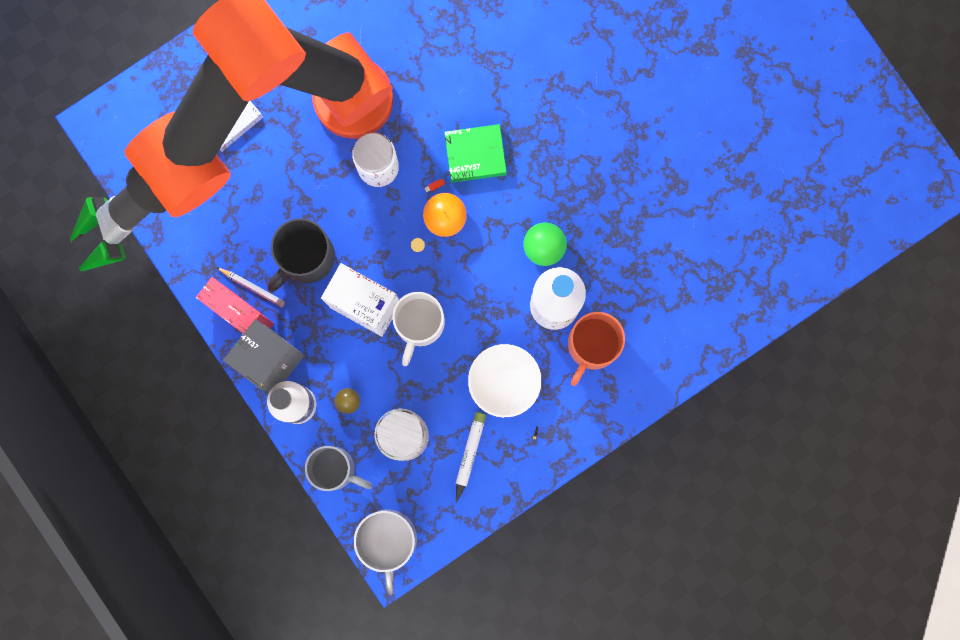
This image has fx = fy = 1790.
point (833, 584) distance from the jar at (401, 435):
113 cm
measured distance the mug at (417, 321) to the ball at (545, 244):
24 cm
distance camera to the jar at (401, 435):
262 cm
